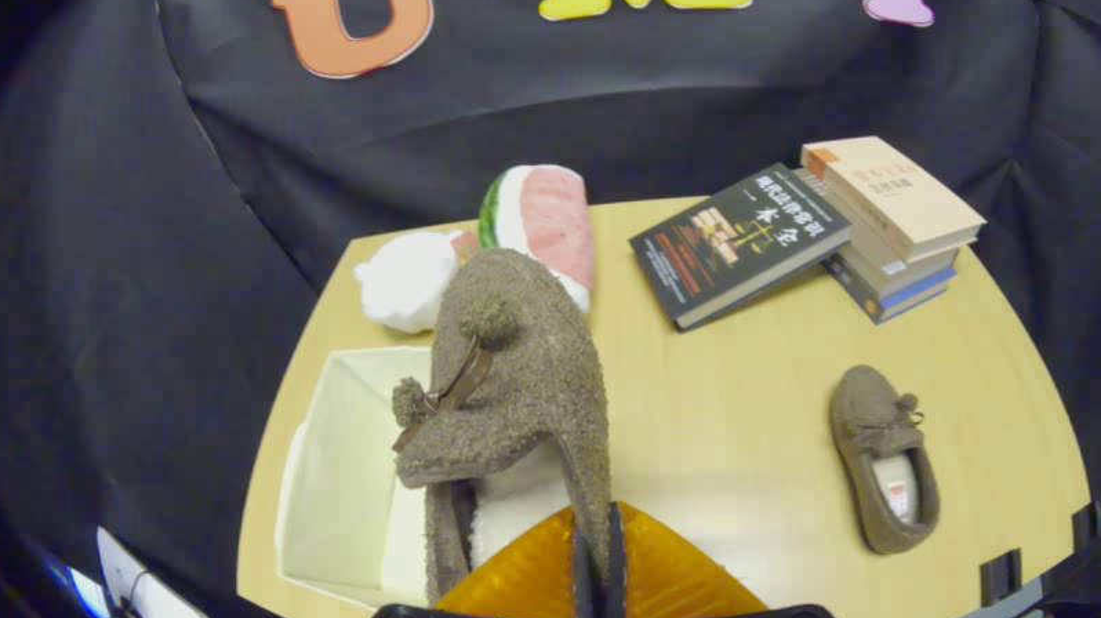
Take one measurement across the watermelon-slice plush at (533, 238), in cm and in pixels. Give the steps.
Actual size ≈ 14.9 cm
Endpoints: (479, 238), (592, 238)
Apparent size = 592 − 479 = 113 px
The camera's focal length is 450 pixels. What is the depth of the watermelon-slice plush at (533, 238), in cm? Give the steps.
Depth = focal length × actual size ÷ apparent size = 450 × 14.9 ÷ 113 = 59.3 cm
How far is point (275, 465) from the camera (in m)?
0.44
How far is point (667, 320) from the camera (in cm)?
57.7
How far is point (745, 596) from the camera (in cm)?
7.6
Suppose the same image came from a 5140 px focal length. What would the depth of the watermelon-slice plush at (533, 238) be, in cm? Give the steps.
Depth = focal length × actual size ÷ apparent size = 5140 × 14.9 ÷ 113 = 677.8 cm
